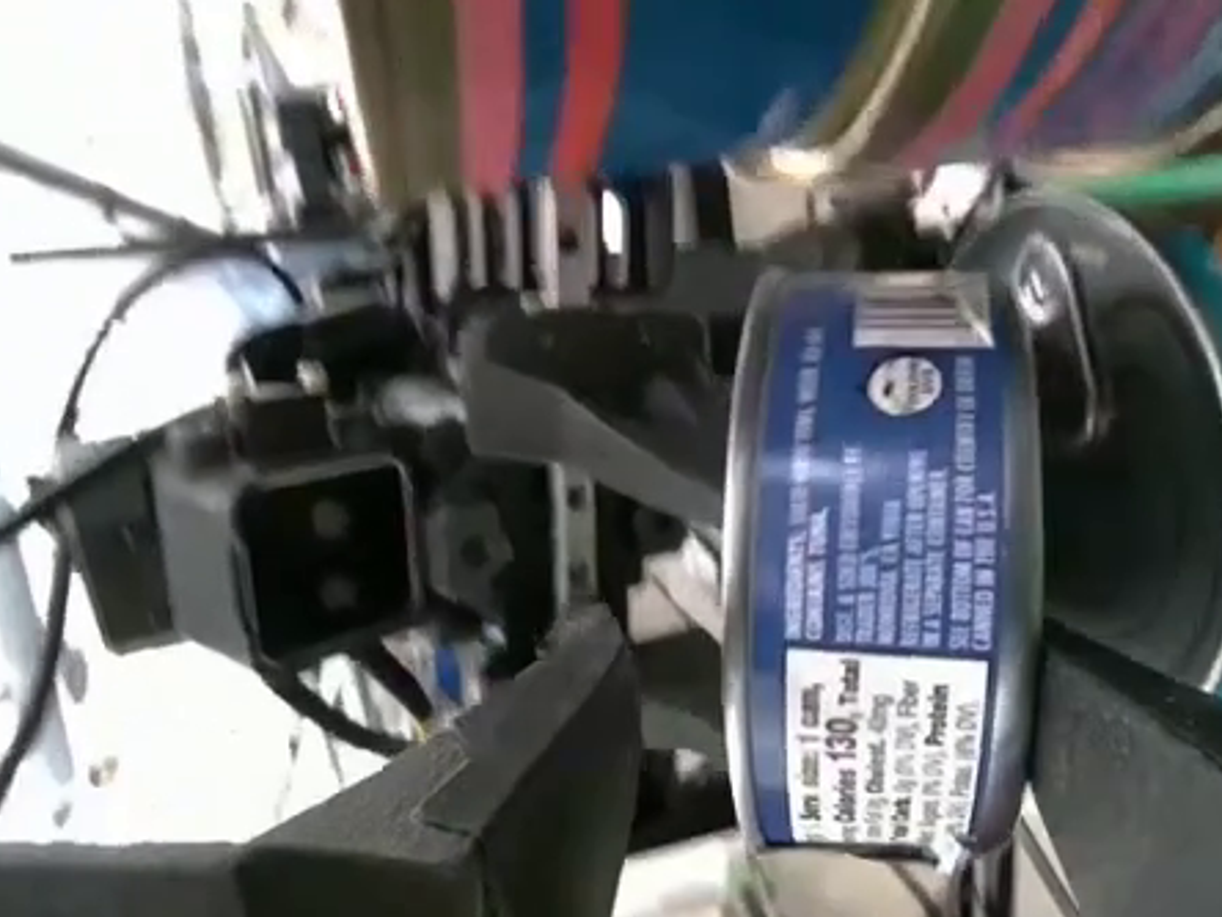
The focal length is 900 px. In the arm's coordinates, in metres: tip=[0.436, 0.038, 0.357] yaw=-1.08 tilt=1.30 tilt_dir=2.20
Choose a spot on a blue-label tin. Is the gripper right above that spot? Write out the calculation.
Blue-label tin: at (879, 552)
Spot straight below the gripper: (1141, 597)
Offset right in the image ~ 0.008 m, ignoring height (the point only appears left of the landing spot because of the viewpoint)
Offset up in the image ~ 0.019 m
Image right, in the arm's axes = (cos(yaw), sin(yaw)) = (cos(-1.08), sin(-1.08)) = (0.471, -0.882)
Image up, in the arm's axes = (-sin(yaw), cos(yaw)) = (0.882, 0.471)
Move = offset right * image right + offset up * image up = 0.008 * (0.471, -0.882) + 0.019 * (0.882, 0.471) = (0.021, 0.002) m
Goal = tip + move = (0.436, 0.038) + (0.021, 0.002) = (0.457, 0.040) m
Length of the move = sqrt(0.021**2 + 0.002**2) = 0.021 m
Lined up (within 0.02 m)? 0.021 >= 0.02, so no
